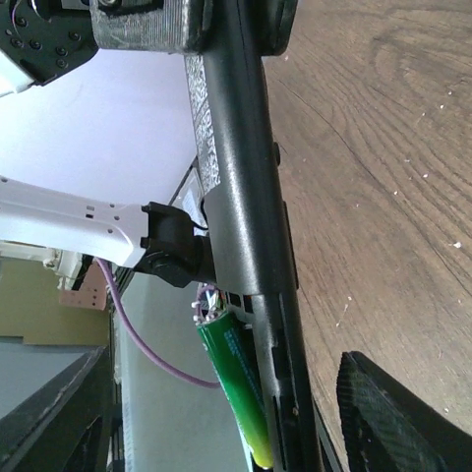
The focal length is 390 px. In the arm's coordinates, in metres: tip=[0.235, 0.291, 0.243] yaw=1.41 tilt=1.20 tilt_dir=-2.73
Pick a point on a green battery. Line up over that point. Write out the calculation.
Green battery: pixel (219, 331)
Where the gripper would land: (252, 375)
Gap right in the image ≈ -0.004 m
Gap up in the image ≈ 0.011 m
Image right, in the arm's axes = (cos(yaw), sin(yaw)) = (cos(1.41), sin(1.41)) = (0.160, 0.987)
Image up, in the arm's axes = (-sin(yaw), cos(yaw)) = (-0.987, 0.160)
Move = gap right · image right + gap up · image up = -0.004 · (0.160, 0.987) + 0.011 · (-0.987, 0.160) = (-0.011, -0.002) m
Target = tip + move = (0.235, 0.291) + (-0.011, -0.002) = (0.224, 0.289) m
Distance to move = √((-0.011)² + (-0.002)²) = 0.011 m
Lined up already (within 0.02 m)? 0.011 < 0.02, so yes
